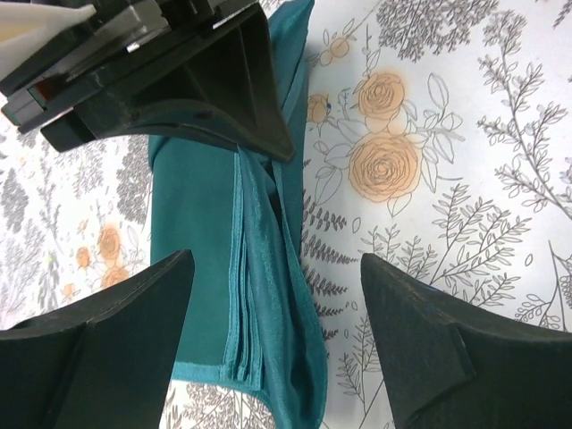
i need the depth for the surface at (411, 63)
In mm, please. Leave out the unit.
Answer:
193
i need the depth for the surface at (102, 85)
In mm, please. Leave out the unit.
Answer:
97
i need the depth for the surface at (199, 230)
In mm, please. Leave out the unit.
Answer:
247
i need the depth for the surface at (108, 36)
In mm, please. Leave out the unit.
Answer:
93
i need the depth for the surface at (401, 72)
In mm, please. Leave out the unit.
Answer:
195
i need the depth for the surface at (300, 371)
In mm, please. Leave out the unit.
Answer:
189
